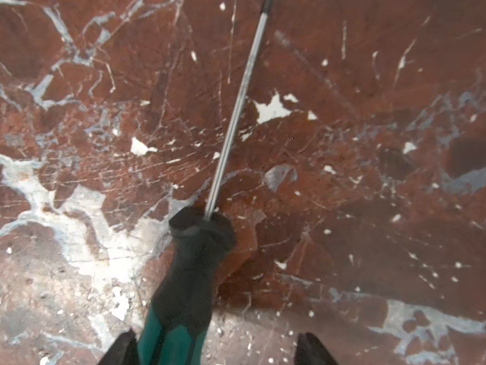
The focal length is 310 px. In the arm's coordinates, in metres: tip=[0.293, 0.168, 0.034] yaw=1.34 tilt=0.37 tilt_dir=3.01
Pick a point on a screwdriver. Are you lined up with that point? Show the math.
Screwdriver: at (179, 312)
Where the gripper would land: (210, 330)
Error right in the image ≈ -0.010 m
Error up in the image ≈ 0.007 m
Image right, in the arm's axes = (cos(yaw), sin(yaw)) = (cos(1.34), sin(1.34)) = (0.229, 0.973)
Image up, in the arm's axes = (-sin(yaw), cos(yaw)) = (-0.973, 0.229)
Move = error right × image right + error up × image up = -0.010 × (0.229, 0.973) + 0.007 × (-0.973, 0.229) = (-0.009, -0.008) m
New position = tip + move = (0.293, 0.168) + (-0.009, -0.008) = (0.284, 0.160) m
Distance to move = √((-0.009)² + (-0.008)²) = 0.012 m
Lined up (within 0.02 m)? 0.012 < 0.02, so yes
